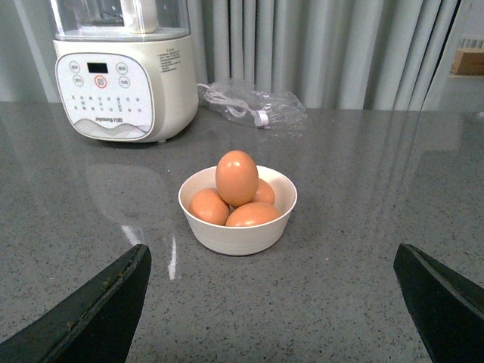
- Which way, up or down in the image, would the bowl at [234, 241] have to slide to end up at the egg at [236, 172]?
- up
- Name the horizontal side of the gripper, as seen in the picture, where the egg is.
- left
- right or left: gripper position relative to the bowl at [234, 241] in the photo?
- right
